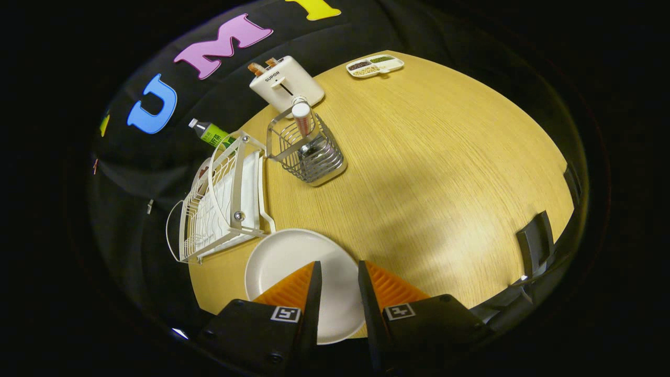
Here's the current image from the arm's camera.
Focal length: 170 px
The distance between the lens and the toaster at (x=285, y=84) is 266 millimeters.
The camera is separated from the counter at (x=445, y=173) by 178 millimeters.
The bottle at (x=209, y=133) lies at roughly 342 millimeters from the camera.
